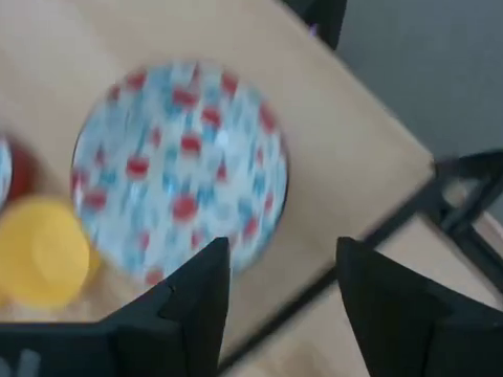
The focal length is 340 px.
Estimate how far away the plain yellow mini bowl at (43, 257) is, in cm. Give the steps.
True size: about 12.4 cm
Edge pixels: (13, 205), (65, 304)
Apparent size = sqrt((65 - 13)^2 + (304 - 205)^2) = 112 px
Depth = focal length * true size / apparent size = 340 * 12.4 / 112 = 37.6 cm
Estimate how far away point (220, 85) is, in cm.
17.1
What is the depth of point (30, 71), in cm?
25.6
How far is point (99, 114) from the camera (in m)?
0.18
